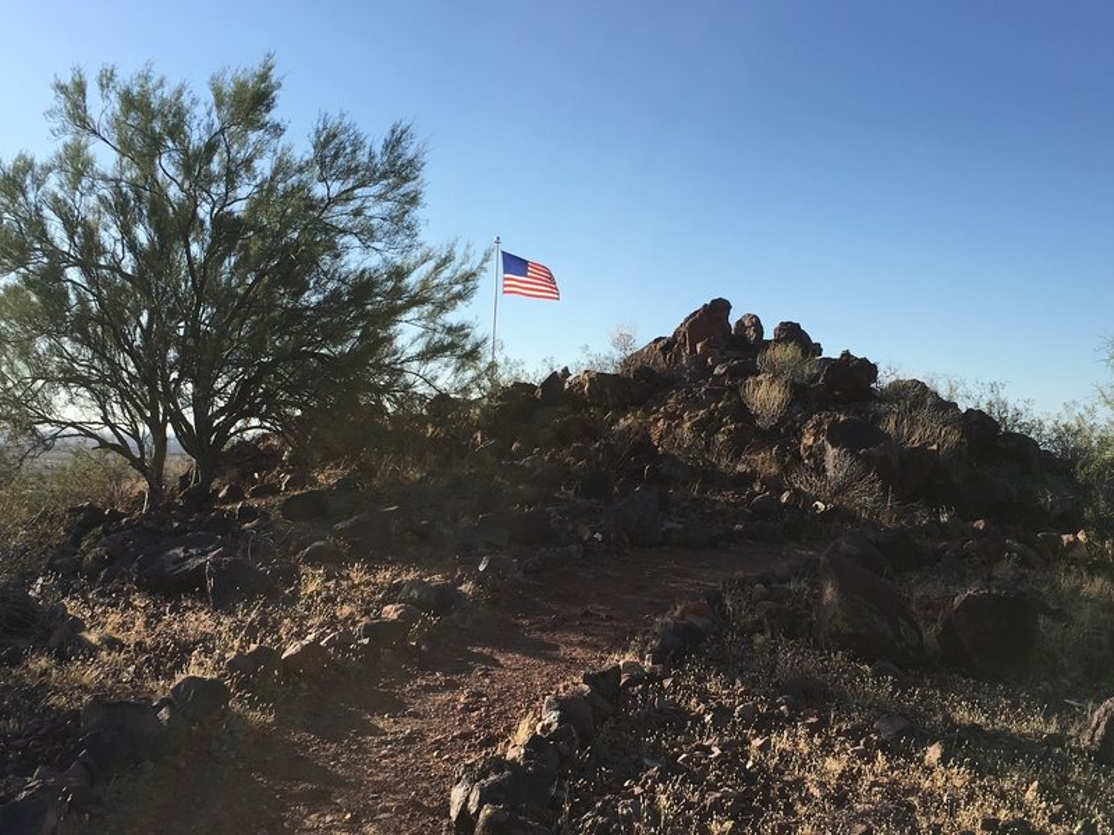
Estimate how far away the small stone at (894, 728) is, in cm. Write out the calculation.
Endpoints: (874, 728), (911, 728)
True span ≈ 25.0 cm
Span in pixels = 911 - 874 = 37 px
Focal length ≈ 850 px
Distance = focal length · true span / span in pixels = 850 · 25.0 / 37 = 574.3 cm
